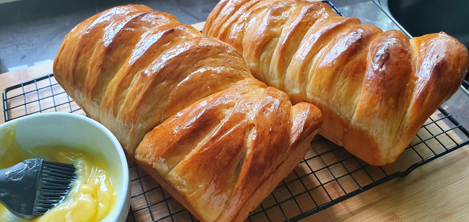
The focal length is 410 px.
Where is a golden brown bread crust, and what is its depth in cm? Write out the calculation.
Location: (147, 56)
Endpoints: (55, 71), (246, 67)
Apparent size = √((246 − 55)² + (71 − 67)²) = 191 px
True size ≈ 14.9 cm
Distance = focal length × true size / apparent size = 410 × 14.9 / 191 = 32.0 cm
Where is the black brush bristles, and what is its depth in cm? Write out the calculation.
Location: (53, 185)
Endpoints: (38, 215), (64, 163)
Apparent size = √((64 − 38)² + (215 − 163)²) = 58 px
True size ≈ 3.9 cm
Distance = focal length × true size / apparent size = 410 × 3.9 / 58 = 27.6 cm
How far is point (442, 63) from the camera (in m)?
0.306
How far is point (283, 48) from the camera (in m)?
0.353
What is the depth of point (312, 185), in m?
0.341
